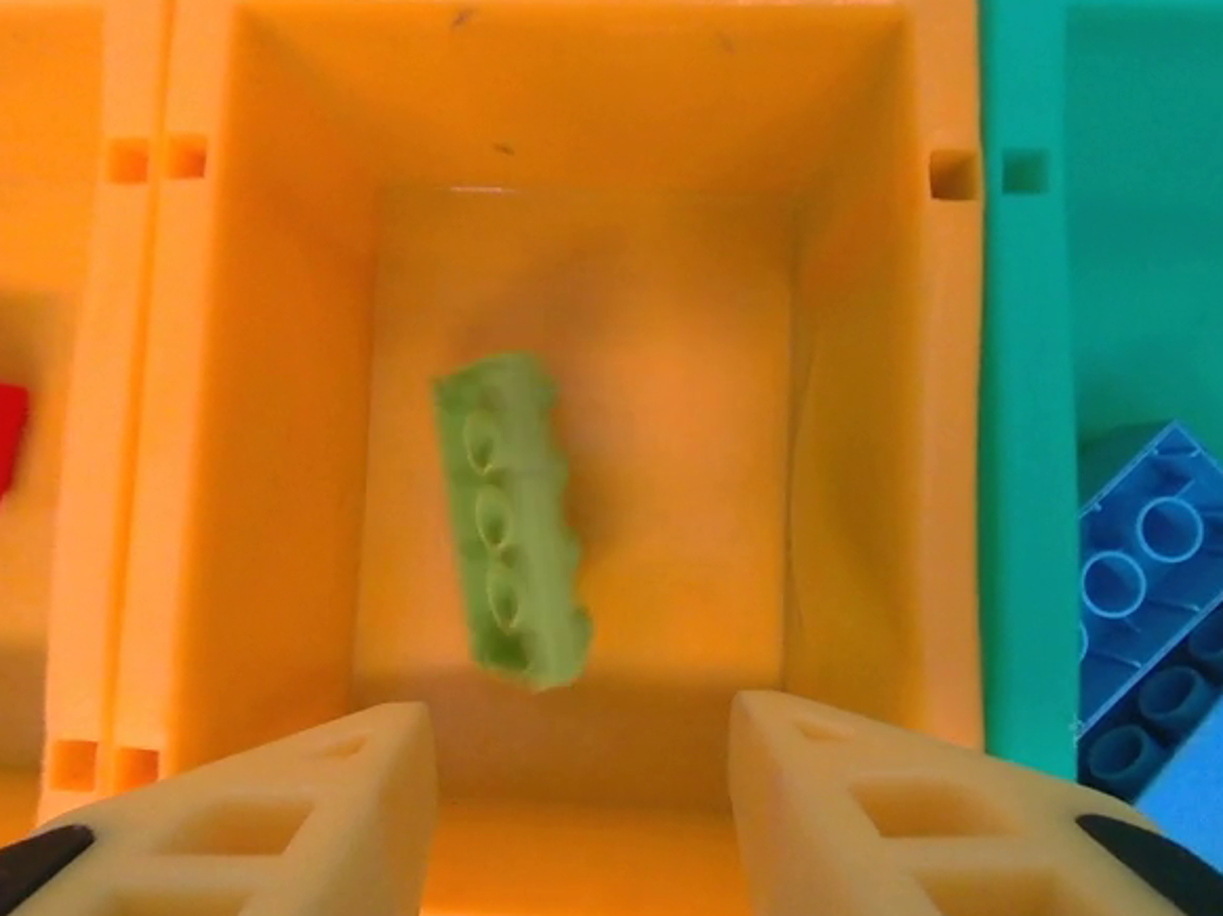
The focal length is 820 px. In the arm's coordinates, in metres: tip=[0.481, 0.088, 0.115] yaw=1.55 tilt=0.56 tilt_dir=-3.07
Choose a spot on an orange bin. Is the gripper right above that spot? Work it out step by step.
Orange bin: pixel (678, 177)
Spot straight below the gripper: (601, 642)
Gap right in the image ≈ 0.019 m
Gap up in the image ≈ 0.098 m
Image right, in the arm's axes = (cos(yaw), sin(yaw)) = (cos(1.55), sin(1.55)) = (0.021, 1.000)
Image up, in the arm's axes = (-sin(yaw), cos(yaw)) = (-1.000, 0.021)
Move = gap right · image right + gap up · image up = 0.019 · (0.021, 1.000) + 0.098 · (-1.000, 0.021) = (-0.098, 0.021) m
New position = tip + move = (0.481, 0.088) + (-0.098, 0.021) = (0.383, 0.109) m
Distance to move = √((-0.098)² + 0.021²) = 0.100 m
Lined up (within 0.02 m)? 0.100 ≥ 0.02, so no
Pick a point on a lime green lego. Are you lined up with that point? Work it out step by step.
Lime green lego: pixel (518, 552)
Spot straight below the gripper: (601, 642)
Gap right in the image ≈ -0.016 m
Gap up in the image ≈ 0.019 m
Image right, in the arm's axes = (cos(yaw), sin(yaw)) = (cos(1.55), sin(1.55)) = (0.021, 1.000)
Image up, in the arm's axes = (-sin(yaw), cos(yaw)) = (-1.000, 0.021)
Move = gap right · image right + gap up · image up = -0.016 · (0.021, 1.000) + 0.019 · (-1.000, 0.021) = (-0.019, -0.016) m
New position = tip + move = (0.481, 0.088) + (-0.019, -0.016) = (0.462, 0.072) m
Distance to move = √((-0.019)² + (-0.016)²) = 0.025 m
Lined up (within 0.02 m)? 0.025 ≥ 0.02, so no
